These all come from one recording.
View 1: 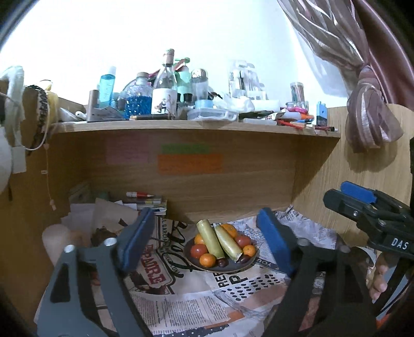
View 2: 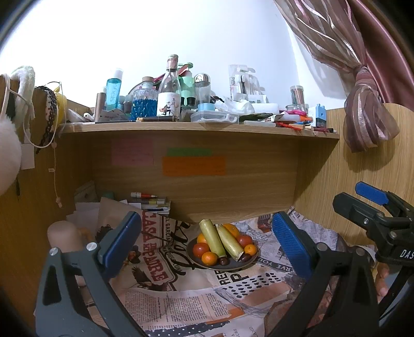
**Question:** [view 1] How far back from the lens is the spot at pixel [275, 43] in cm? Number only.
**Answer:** 48.6

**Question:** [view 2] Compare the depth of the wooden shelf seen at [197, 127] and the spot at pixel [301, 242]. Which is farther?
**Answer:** wooden shelf seen at [197, 127]

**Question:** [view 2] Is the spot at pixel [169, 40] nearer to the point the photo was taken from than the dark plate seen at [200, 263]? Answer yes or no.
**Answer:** no

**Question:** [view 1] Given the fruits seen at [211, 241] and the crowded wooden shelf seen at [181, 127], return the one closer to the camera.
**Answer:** crowded wooden shelf

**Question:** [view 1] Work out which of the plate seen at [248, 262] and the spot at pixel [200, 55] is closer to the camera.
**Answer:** plate seen at [248, 262]

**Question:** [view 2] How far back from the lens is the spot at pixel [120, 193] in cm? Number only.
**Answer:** 47.7

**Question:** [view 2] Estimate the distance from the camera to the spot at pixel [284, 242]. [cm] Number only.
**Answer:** 8.2

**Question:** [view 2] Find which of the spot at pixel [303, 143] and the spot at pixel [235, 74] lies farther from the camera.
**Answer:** spot at pixel [303, 143]

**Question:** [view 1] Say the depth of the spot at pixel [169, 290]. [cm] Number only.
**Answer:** 25.6

